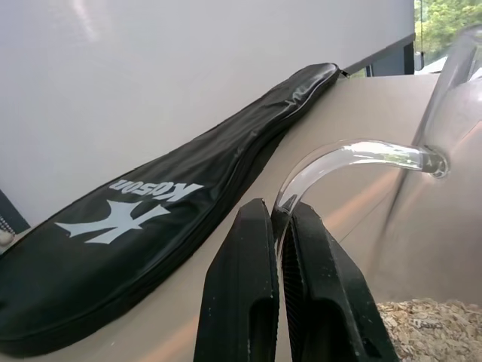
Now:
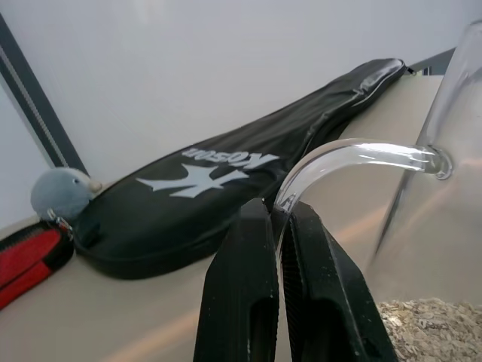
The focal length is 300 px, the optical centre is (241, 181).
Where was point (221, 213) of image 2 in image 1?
[137, 260]
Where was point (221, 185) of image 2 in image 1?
[140, 226]
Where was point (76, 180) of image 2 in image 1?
out of view
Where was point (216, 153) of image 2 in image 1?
[143, 184]
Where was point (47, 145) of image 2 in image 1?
out of view
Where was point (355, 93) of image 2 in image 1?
[287, 104]
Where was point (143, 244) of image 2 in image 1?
[45, 311]
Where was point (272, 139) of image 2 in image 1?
[199, 165]
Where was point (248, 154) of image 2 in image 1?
[173, 184]
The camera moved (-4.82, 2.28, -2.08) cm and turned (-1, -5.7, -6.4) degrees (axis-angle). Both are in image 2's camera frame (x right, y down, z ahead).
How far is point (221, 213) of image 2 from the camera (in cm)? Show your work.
Match in image 1: (137, 260)
Lens distortion: small
Without the rotation = (137, 260) rotated by (1, 5.7, 6.4) degrees = (162, 242)
Parallax in x = 162 - 221 = -59 px
Pixels from centre = 162 - 241 = -79 px
Depth = (focal length * move right - pixels from centre * move ahead) / parallax = (300 * (-4.82) - (-79) * (-2.08)) / (-59) = (-1446 - 164.32) / (-59) = -1610.32 / (-59) = 27.3 cm
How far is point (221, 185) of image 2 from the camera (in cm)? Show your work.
Match in image 1: (140, 226)
Lens distortion: small
Without the rotation = (140, 226) rotated by (1, 5.7, 6.4) degrees = (168, 210)
Parallax in x = 168 - 221 = -53 px
Pixels from centre = 168 - 241 = -73 px
Depth = (focal length * move right - pixels from centre * move ahead) / parallax = (300 * (-4.82) - (-73) * (-2.08)) / (-53) = (-1446 - 151.84) / (-53) = -1597.84 / (-53) = 30.1 cm
